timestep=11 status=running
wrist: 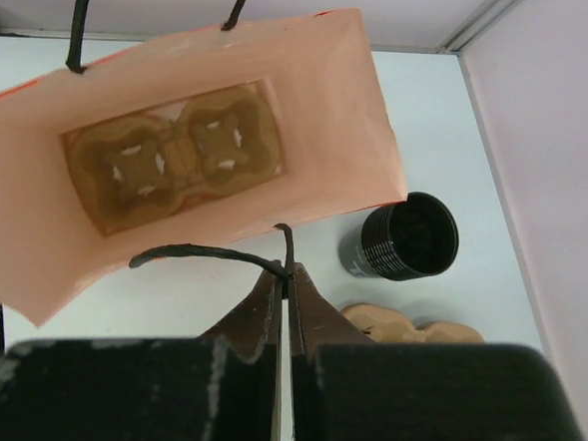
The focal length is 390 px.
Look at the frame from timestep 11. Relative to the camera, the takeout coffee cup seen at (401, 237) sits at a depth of 48 centimeters.
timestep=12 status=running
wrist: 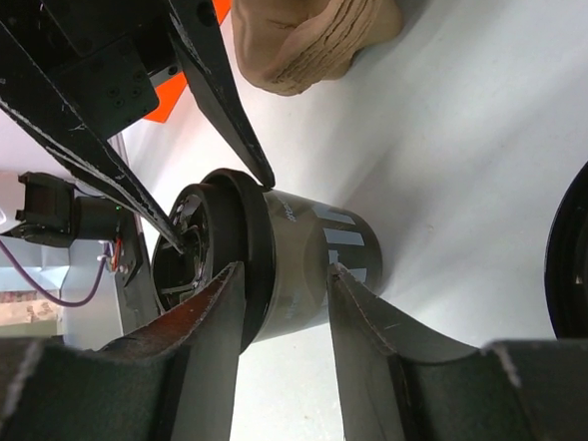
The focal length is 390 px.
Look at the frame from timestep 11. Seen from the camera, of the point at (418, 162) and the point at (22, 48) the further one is the point at (418, 162).
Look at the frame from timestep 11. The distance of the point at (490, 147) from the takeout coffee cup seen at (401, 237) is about 32 centimeters.
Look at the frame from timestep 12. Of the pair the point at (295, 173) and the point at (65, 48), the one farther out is the point at (295, 173).
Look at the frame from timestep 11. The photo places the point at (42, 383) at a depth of 3 centimeters.
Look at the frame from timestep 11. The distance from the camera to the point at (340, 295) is 51 centimeters.
